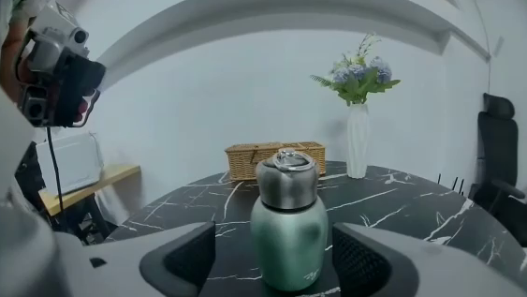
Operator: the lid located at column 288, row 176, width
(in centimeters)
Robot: Around 5 cm
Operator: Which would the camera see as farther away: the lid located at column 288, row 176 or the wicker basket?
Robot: The wicker basket
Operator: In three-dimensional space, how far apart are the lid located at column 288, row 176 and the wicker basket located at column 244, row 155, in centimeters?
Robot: Around 34 cm
